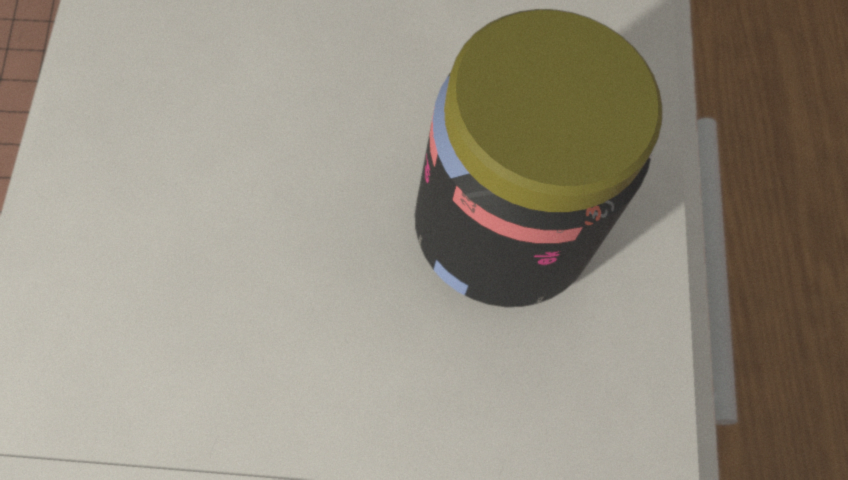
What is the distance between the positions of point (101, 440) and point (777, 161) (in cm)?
149.5

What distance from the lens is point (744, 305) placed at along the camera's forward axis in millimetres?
1487

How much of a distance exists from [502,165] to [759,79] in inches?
61.09

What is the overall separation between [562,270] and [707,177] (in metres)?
0.18

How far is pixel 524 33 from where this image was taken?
0.28 metres

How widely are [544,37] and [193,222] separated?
0.15 meters

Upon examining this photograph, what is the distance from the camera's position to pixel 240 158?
14.07 inches

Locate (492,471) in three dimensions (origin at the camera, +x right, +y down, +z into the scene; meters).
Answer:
(0.024, 0.080, 0.318)

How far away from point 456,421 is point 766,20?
1.61m

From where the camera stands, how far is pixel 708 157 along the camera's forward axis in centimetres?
46.0

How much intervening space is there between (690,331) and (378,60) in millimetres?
165

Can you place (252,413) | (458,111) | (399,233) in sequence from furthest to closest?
(399,233), (252,413), (458,111)

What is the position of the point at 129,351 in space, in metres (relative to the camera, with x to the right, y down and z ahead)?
(-0.104, 0.039, 0.323)

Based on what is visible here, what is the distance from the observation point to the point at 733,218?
5.083ft

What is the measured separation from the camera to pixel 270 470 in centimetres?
31.2

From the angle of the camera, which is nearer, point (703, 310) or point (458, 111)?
point (458, 111)

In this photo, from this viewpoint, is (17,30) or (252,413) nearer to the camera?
(252,413)

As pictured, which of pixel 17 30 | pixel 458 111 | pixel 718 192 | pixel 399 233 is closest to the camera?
pixel 458 111

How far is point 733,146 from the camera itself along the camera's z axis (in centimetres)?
160.6

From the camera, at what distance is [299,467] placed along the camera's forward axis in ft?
1.03

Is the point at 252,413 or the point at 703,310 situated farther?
the point at 703,310

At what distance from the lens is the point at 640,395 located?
33.4 cm

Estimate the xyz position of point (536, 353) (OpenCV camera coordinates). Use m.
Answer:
(0.041, 0.042, 0.337)
